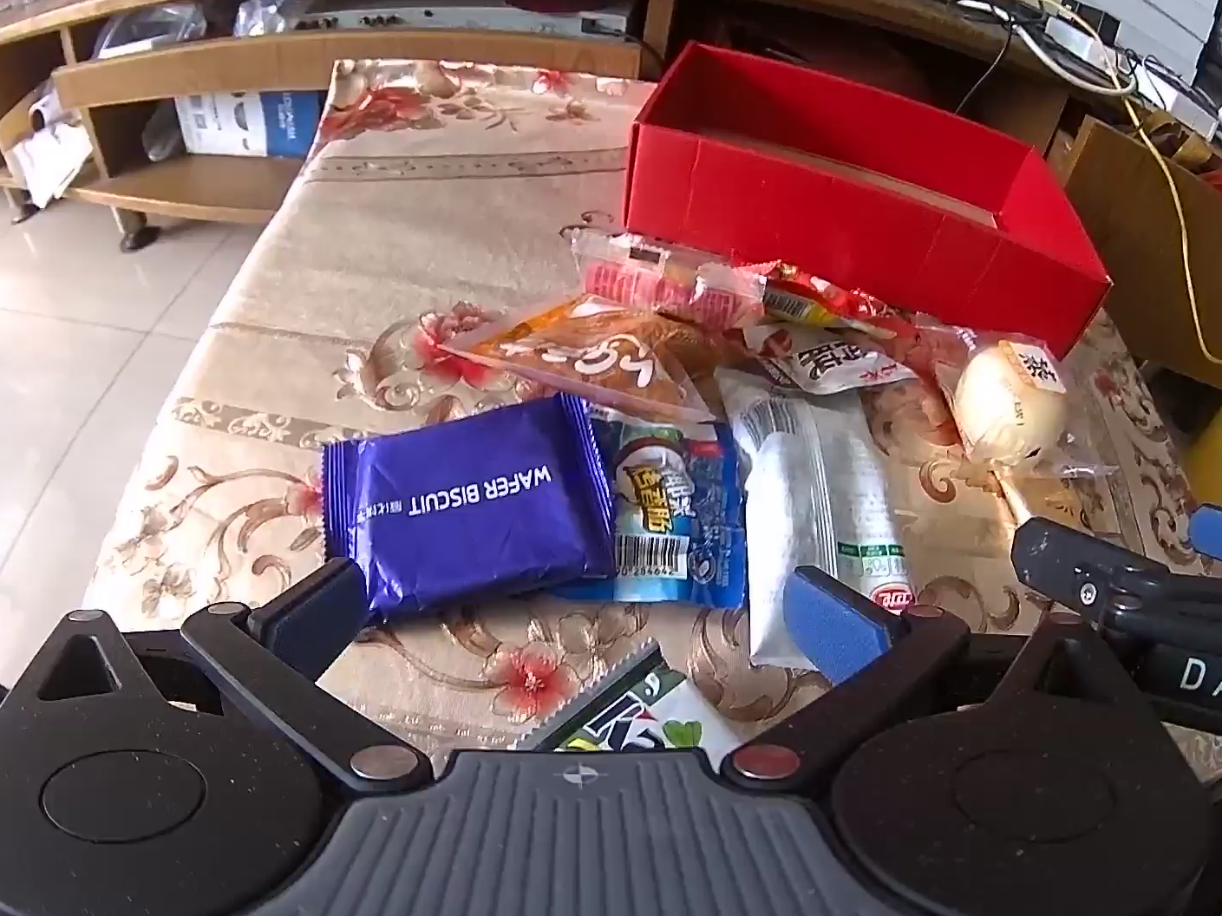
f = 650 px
Q1. Would moving the white packet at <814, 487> left or right bring it to the horizontal centre of the image?
A1. left

Q2. Is the white packet to the right of the blue snack bag at <492, 503> or to the left of it, in the image?
A2. right

Q3. Which way, up or down in the image, would the red box at <756, 159> have to slide to end up at the white packet?
A3. down

Q4. The blue snack bag at <492, 503> stays where it is. Does the red box at <756, 159> need to be moved left or right to reach it?
A4. left

Q5. For moving the blue snack bag at <492, 503> to the red box at <756, 159>, state the direction in the image: up or down.
A5. up

